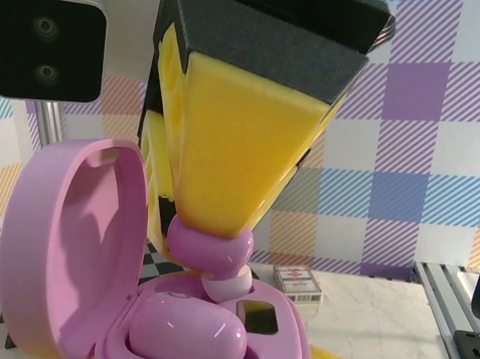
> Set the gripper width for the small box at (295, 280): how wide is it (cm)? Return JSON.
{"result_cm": 6.2}
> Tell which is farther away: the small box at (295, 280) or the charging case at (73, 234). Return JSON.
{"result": "small box"}
